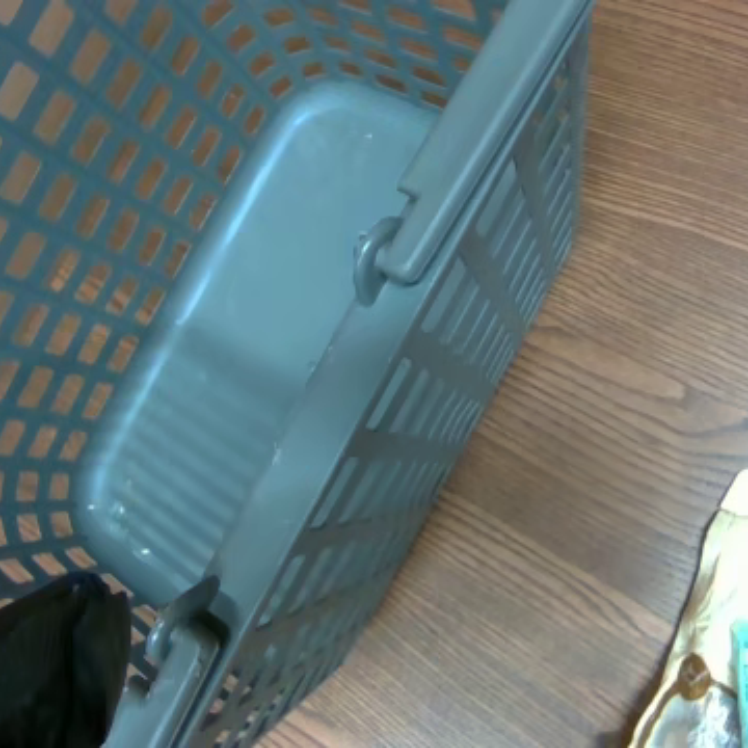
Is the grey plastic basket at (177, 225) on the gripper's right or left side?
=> left
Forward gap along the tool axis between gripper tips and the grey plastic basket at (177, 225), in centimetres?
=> 36.6
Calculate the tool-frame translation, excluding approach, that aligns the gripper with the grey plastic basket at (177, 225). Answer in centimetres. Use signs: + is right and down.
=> (-17.1, 3.3)
